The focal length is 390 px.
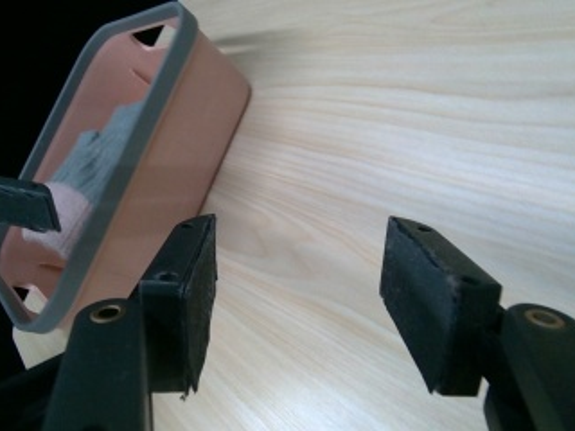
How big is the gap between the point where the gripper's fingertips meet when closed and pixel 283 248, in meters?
0.153

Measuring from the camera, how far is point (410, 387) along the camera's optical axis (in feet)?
0.622

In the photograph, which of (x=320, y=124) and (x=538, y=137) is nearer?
(x=538, y=137)

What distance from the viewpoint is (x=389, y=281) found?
103 mm

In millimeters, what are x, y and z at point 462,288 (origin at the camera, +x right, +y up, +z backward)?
(31, -13, -71)

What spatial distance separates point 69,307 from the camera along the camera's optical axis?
25.1 centimetres

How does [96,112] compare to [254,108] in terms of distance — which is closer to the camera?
[254,108]

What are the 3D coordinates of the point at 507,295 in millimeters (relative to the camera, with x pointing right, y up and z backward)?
(98, -36, -181)

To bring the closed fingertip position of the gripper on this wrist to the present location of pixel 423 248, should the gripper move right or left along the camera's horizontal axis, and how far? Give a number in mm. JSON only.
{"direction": "right", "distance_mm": 27}

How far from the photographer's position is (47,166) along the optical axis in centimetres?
38.6

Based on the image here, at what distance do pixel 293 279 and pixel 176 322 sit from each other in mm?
184

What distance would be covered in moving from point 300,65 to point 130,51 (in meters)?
0.199

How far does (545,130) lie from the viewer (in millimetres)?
196

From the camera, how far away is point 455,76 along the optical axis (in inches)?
9.24

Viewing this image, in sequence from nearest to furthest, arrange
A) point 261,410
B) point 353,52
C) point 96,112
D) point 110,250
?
point 261,410, point 110,250, point 353,52, point 96,112

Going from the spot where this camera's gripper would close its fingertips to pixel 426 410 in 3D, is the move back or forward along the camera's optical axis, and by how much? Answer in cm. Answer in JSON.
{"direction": "forward", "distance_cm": 7.0}

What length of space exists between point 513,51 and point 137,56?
347mm

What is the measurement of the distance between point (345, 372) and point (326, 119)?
0.170 meters

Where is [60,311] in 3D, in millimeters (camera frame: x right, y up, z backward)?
(-151, -64, -248)

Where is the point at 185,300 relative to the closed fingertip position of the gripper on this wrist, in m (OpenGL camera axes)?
(-0.020, -0.009, 0.044)

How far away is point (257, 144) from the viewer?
0.318 meters

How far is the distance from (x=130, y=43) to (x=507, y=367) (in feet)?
1.393

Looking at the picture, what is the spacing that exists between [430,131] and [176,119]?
0.175 m

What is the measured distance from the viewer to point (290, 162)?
11.40 inches

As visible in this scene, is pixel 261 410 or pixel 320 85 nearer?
pixel 261 410

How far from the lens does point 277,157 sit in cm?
29.9

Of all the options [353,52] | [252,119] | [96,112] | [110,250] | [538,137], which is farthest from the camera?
[96,112]
